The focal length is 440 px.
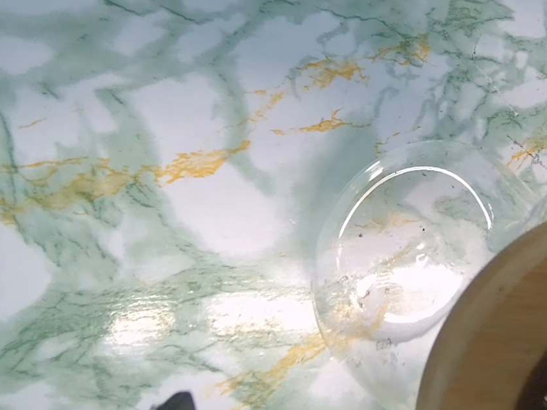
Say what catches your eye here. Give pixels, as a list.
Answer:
- clear glass (399, 261)

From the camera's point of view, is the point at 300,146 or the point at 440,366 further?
the point at 300,146

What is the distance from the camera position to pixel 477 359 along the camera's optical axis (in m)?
0.094

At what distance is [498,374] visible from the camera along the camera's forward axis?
0.095 meters

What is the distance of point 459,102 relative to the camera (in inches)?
7.89

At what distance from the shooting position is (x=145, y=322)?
21.6cm

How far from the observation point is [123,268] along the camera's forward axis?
8.27 inches

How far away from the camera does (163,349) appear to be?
0.721 ft

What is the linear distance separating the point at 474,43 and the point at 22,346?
228 millimetres

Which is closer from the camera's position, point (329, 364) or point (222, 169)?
point (222, 169)

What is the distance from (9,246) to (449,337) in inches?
6.80

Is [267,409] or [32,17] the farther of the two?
[267,409]

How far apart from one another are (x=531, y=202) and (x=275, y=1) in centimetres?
16.5

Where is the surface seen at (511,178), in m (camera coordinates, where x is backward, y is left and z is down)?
(-0.212, -0.128, -0.013)

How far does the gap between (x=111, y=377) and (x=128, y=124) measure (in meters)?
0.101

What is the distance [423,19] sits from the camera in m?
0.190

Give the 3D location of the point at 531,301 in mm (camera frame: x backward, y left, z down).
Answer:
(-91, -59, 22)

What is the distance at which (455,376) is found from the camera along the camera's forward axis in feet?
0.311
